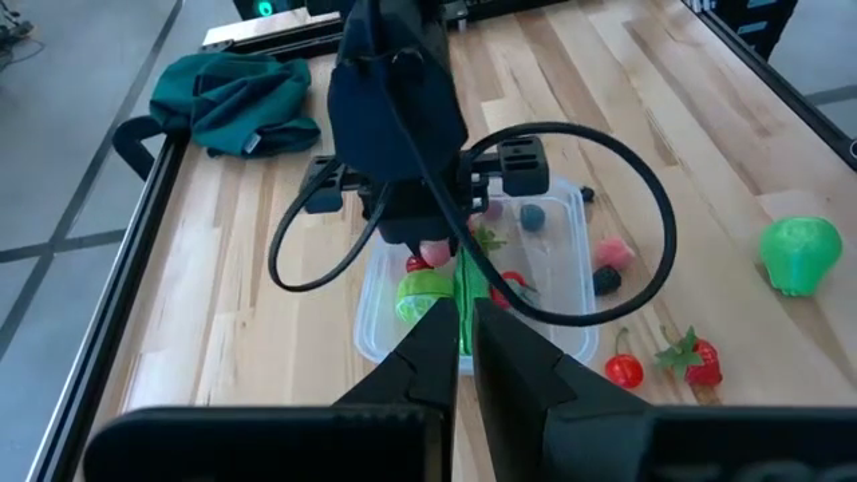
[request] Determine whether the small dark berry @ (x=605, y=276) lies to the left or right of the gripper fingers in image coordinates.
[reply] Right.
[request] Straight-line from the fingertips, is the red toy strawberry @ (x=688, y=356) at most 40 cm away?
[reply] Yes.
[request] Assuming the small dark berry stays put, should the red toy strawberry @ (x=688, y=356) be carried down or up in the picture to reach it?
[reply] Up.
